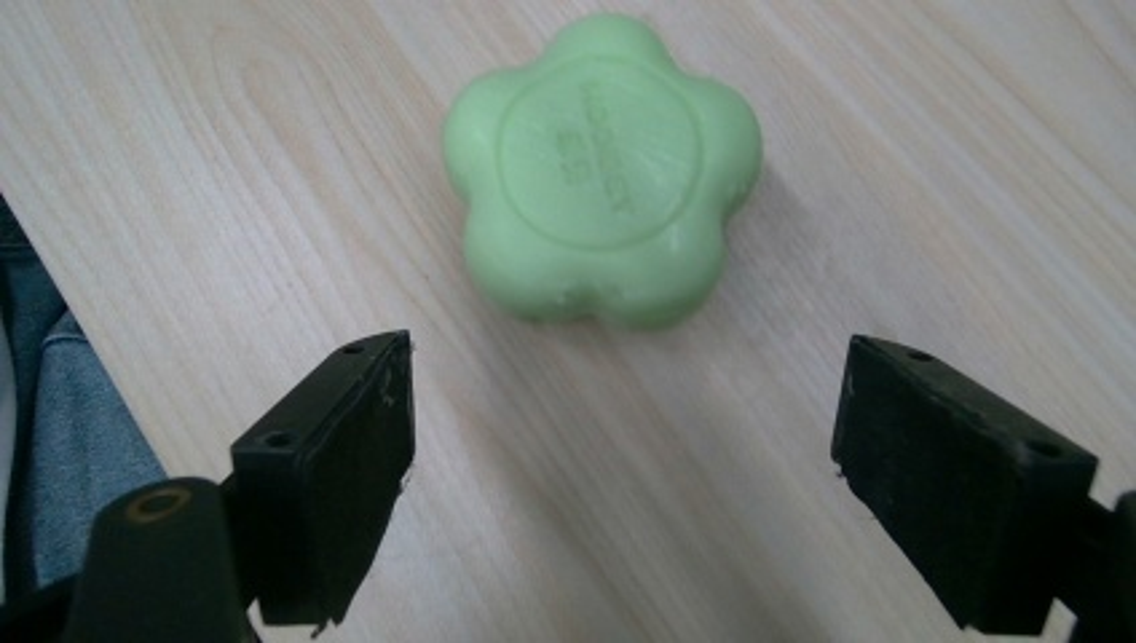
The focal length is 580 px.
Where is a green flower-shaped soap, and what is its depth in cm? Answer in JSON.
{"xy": [604, 146], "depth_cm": 11.0}
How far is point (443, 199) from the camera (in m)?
0.148
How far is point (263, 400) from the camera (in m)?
0.144
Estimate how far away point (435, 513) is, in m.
0.139
